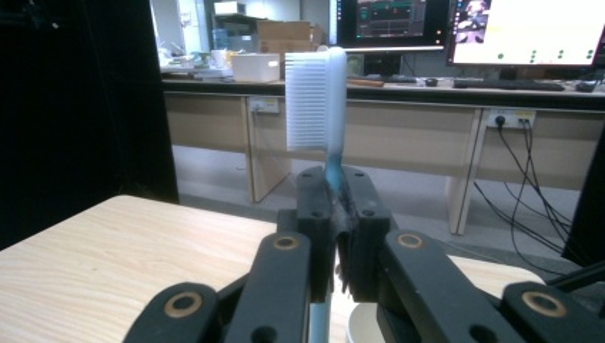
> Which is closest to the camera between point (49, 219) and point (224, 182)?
Point (49, 219).
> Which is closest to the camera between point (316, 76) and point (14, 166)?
Point (316, 76).
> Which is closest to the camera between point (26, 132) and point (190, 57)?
Point (26, 132).
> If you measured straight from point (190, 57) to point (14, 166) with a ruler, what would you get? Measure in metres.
~1.12 metres.
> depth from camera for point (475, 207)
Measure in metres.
~1.85 metres.
